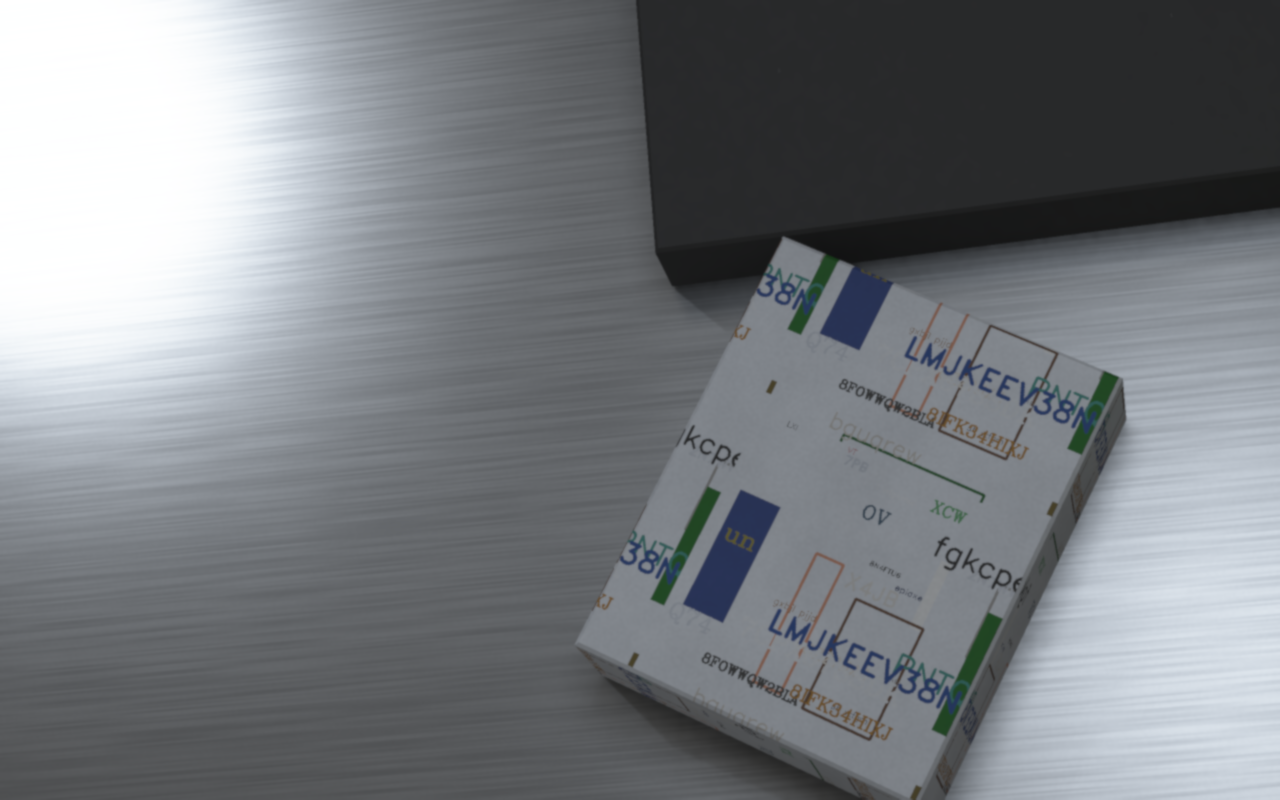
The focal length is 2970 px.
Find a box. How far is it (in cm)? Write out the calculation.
Location: (855, 528)
Edge pixels: (749, 744), (957, 309)
Span in the image = √((957 - 749)² + (744 - 309)²) = 482 px
Physical span ≈ 9.8 cm
Depth = focal length × physical span / span in the image = 2970 × 9.8 / 482 = 60.4 cm
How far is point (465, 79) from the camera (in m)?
0.674
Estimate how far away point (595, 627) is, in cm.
59.9
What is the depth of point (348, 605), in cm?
64.1
